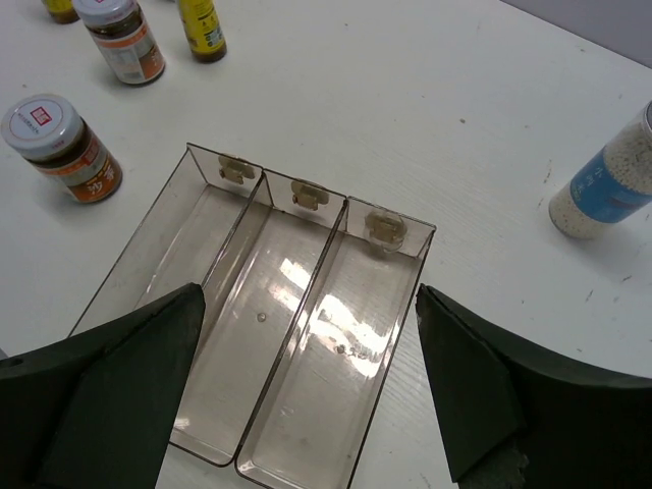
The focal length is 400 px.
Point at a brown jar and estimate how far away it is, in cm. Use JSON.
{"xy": [44, 127], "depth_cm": 33.8}
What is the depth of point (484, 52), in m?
0.503
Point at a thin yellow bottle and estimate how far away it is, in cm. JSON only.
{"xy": [205, 36], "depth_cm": 46.5}
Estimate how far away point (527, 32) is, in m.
0.517
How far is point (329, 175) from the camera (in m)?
0.430
